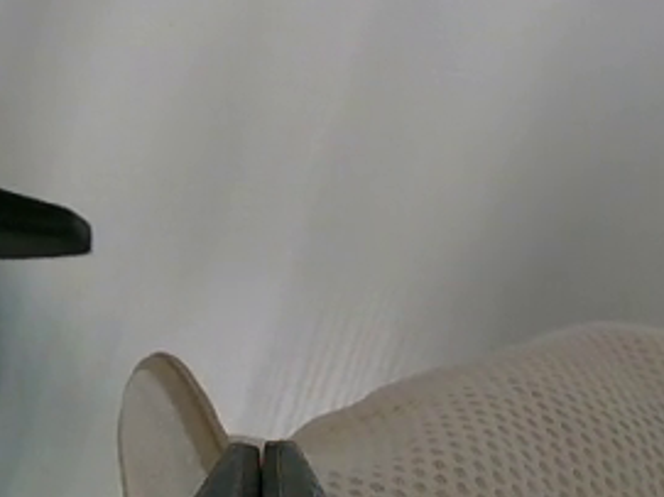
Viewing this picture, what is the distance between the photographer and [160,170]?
1.539ft

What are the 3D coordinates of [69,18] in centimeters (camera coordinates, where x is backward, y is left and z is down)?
(-52.4, 14.2, -12.4)

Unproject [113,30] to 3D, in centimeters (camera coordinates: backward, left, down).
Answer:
(-50.6, 11.4, -11.3)

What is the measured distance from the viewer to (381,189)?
40.6cm

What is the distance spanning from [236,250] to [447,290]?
10.5 centimetres

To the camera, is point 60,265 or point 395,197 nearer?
point 395,197

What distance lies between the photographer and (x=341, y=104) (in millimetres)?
425

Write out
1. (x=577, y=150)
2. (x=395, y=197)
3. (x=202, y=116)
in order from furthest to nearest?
1. (x=202, y=116)
2. (x=395, y=197)
3. (x=577, y=150)

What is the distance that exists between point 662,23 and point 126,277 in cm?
26.2

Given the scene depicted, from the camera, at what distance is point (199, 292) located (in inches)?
17.36

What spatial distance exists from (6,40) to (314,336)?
0.276 meters

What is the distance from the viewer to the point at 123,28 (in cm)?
50.2

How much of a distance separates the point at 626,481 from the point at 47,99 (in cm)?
39.4

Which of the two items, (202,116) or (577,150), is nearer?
(577,150)

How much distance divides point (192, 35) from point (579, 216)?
0.714 ft

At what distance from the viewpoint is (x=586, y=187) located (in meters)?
0.363

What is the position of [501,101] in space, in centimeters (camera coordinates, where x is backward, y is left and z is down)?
(-38.8, -6.6, -5.7)

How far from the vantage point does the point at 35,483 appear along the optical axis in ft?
1.535

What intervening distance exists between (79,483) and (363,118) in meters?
0.220

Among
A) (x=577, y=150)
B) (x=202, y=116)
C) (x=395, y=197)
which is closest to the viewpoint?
(x=577, y=150)

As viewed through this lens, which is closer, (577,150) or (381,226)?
(577,150)

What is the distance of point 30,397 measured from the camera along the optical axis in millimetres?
481

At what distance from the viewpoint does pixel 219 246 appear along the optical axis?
44.1cm
